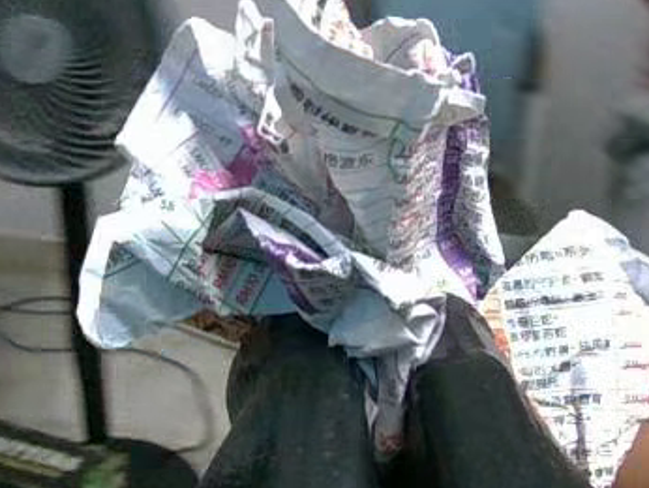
Query: Give me the range from the camera to the point at (629, 282). Reply in plain English.
Result: The point at (629, 282) lies at roughly 0.113 metres from the camera.
Query: hey which is further back, the point at (625, 184) or the point at (107, 289)
Reply in plain English.
Result: Given the point at (625, 184) and the point at (107, 289), the farther one from the lens is the point at (625, 184).
Query: Okay, the point at (105, 111) versus the point at (327, 119): which one's closer to the camera? Reply in plain English.
Result: Looking at the point at (105, 111) and the point at (327, 119), what sits nearer the lens is the point at (327, 119).
Query: Roughly how far is the point at (209, 209) from the point at (340, 104) in the actual scene? Reply in plain English.
Result: Taking depth into account, the point at (209, 209) and the point at (340, 104) are 0.017 metres apart.
